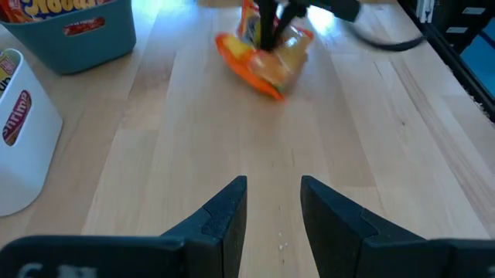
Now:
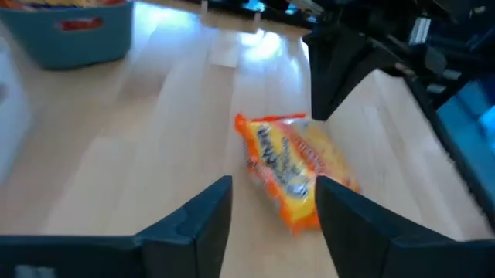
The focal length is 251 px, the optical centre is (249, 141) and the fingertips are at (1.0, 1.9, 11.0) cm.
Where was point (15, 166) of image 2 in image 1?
[54, 163]
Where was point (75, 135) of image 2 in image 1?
[99, 130]
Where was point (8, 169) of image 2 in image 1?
[49, 167]
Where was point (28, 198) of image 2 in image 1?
[70, 191]
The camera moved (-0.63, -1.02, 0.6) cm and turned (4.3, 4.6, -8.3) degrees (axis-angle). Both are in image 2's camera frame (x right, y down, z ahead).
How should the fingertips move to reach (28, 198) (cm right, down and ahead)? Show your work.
In image 1: (70, 191)
Lens distortion: small, but there's too little parallax to triangulate reliably
Depth ≈ 21.7 cm
Right of the camera ≈ -19.4 cm
Down from the camera ≈ 5.0 cm
Offset = (right, down, depth) - fingertips = (-19.4, 5.0, 21.7) - (1.0, 1.9, 11.0) = (-20.4, 3.1, 10.7) cm
Between the fingers? no
